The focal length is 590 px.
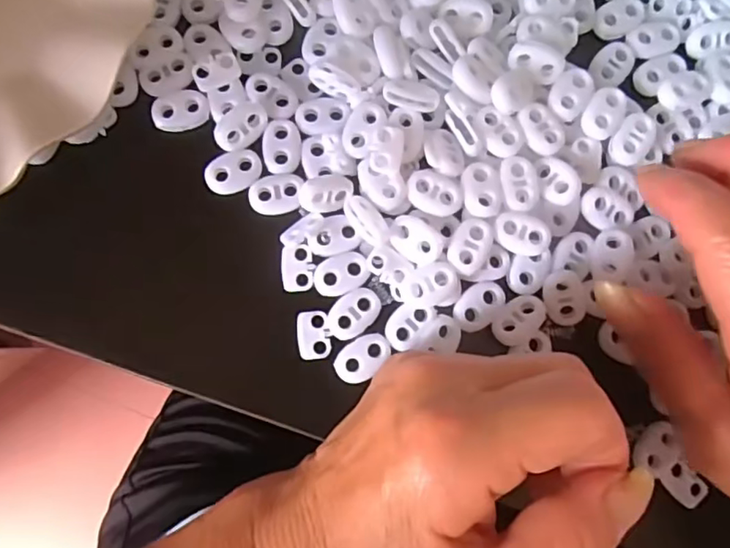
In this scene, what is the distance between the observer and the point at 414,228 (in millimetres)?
228

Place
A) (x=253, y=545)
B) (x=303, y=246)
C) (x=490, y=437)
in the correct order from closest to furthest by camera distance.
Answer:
(x=490, y=437) < (x=253, y=545) < (x=303, y=246)

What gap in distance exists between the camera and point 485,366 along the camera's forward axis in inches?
7.05

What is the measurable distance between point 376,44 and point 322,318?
110 millimetres

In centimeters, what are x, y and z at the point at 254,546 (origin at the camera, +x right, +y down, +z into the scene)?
(-3.5, 8.6, 18.5)

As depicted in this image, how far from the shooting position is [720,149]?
8.12 inches

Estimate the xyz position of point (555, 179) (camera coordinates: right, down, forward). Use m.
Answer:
(0.075, -0.037, 0.235)

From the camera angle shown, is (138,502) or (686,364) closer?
(686,364)

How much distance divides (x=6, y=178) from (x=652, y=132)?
0.247 metres

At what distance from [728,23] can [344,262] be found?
0.634 ft

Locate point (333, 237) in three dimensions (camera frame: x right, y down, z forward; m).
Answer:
(-0.012, -0.015, 0.231)

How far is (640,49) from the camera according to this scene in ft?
0.839

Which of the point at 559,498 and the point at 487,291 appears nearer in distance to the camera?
the point at 559,498

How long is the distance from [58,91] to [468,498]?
0.204m

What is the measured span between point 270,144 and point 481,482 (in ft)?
0.491

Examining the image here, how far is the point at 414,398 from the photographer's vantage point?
0.541 feet

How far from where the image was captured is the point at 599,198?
0.240 m

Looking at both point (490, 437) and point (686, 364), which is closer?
point (490, 437)

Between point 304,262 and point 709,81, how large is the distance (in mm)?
182

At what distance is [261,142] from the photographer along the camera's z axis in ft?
0.767

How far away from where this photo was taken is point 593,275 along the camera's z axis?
0.238 m

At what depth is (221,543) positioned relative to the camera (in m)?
0.191

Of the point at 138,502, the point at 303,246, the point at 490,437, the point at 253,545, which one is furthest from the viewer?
the point at 138,502
